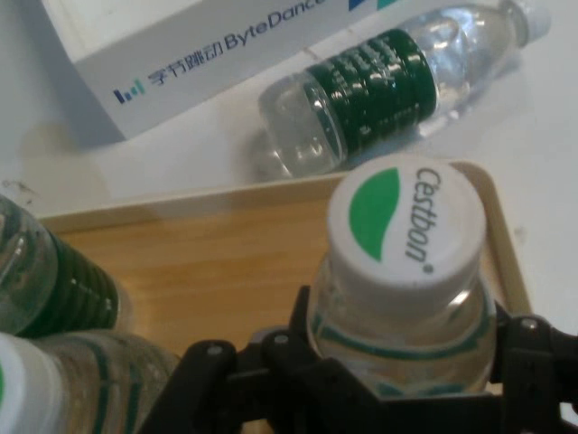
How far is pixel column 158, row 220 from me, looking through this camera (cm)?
Looks like 34.4 cm.

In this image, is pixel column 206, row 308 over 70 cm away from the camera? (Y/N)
N

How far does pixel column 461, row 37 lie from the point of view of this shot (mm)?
Roughly 330 mm from the viewpoint.

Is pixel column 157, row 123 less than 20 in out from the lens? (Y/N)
Y

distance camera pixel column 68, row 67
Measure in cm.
Depth: 41.3 cm.

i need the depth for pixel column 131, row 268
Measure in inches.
Pixel column 131, row 268 sits about 13.2 in away.

